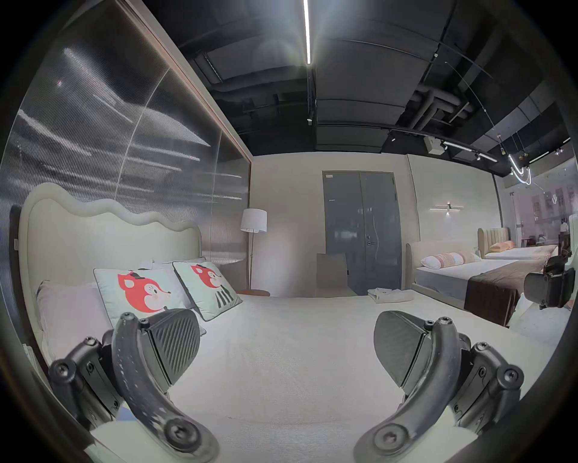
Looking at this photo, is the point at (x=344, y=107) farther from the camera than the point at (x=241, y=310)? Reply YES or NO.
YES.
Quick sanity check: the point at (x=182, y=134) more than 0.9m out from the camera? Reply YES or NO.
YES.
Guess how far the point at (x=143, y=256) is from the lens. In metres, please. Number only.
0.82
